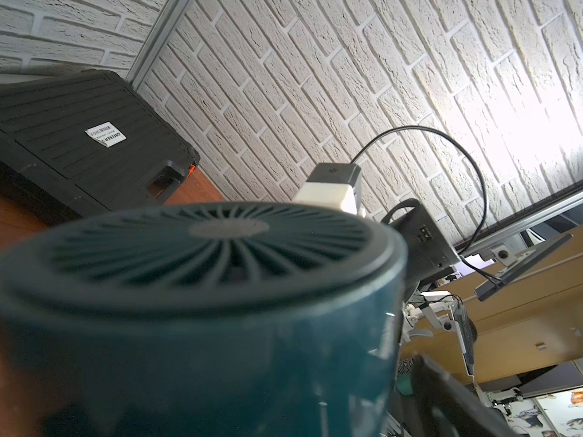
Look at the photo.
Depth comparison of the surface at 101,99 and the surface at 257,123: the farther is the surface at 257,123.
Comparing the surface at 525,144 and the surface at 2,77, the smaller distance from the camera belongs to the surface at 2,77.
The image puts the surface at 125,54 at a depth of 0.652 meters.
The surface at 289,32 lies at roughly 0.615 meters from the camera.
The estimated depth of the surface at 224,59 from the camera is 0.668 meters.
